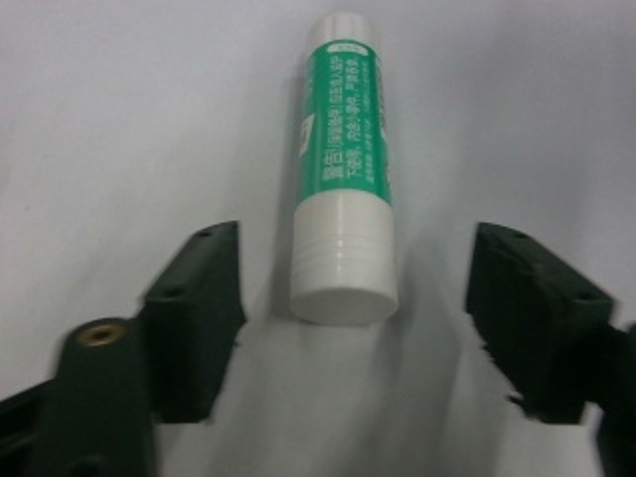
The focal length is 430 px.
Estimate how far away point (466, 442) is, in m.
0.102
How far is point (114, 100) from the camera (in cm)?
14.9
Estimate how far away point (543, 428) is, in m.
0.104
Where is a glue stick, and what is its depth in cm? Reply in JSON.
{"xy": [342, 287], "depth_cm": 9.3}
